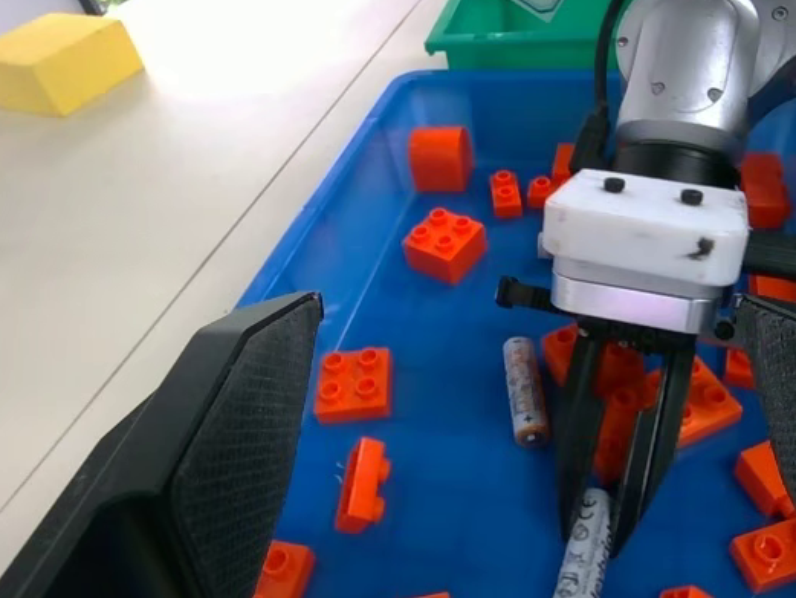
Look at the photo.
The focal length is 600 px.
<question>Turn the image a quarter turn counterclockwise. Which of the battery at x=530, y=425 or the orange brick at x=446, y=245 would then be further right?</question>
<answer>the battery</answer>
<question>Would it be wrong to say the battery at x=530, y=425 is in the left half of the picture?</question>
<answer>yes</answer>
